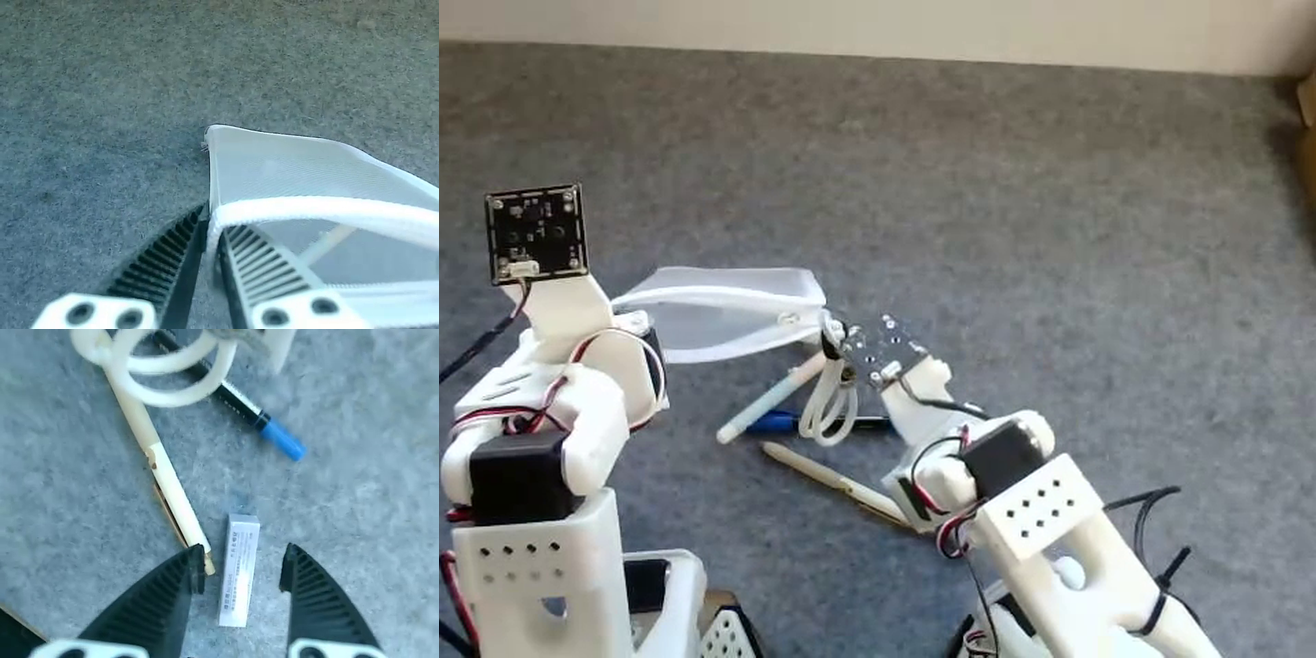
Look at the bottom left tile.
Question: I'm wondering whether the small grey eraser at pixel (240, 570) is less wide than 0.028 metres.
Answer: Yes

Question: what's the real distance the small grey eraser at pixel (240, 570) to the beige pen at pixel (159, 476)
No need to be exact.
Answer: Approximately 0.07 metres

Question: Check the length of the small grey eraser at pixel (240, 570). No need to be exact.
Answer: Approximately 0.06 metres

